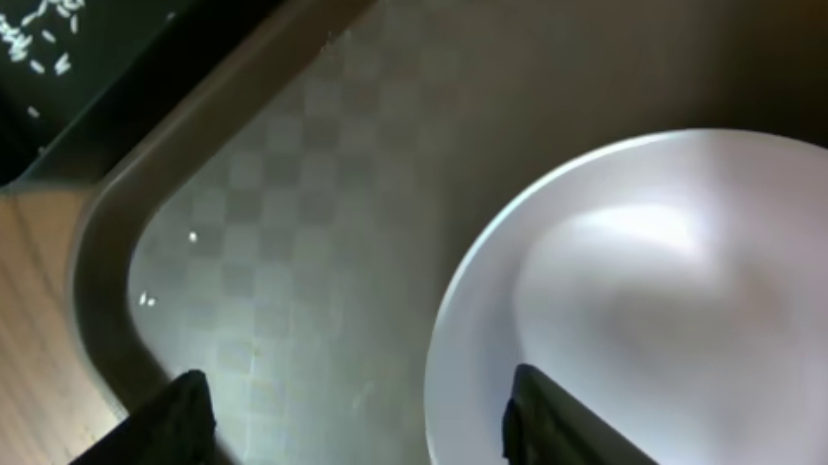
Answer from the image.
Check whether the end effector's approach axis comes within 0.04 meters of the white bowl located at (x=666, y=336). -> No
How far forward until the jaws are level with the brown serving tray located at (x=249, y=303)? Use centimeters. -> 8.4 centimeters
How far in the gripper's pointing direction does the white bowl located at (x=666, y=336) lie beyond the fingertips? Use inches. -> 2.4 inches
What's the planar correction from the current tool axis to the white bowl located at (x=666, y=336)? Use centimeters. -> Right: 9.1 centimeters / down: 2.8 centimeters
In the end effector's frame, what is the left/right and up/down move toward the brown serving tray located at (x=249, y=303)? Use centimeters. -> Left: 3.3 centimeters / down: 3.3 centimeters
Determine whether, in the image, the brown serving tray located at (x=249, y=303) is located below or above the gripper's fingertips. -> Above
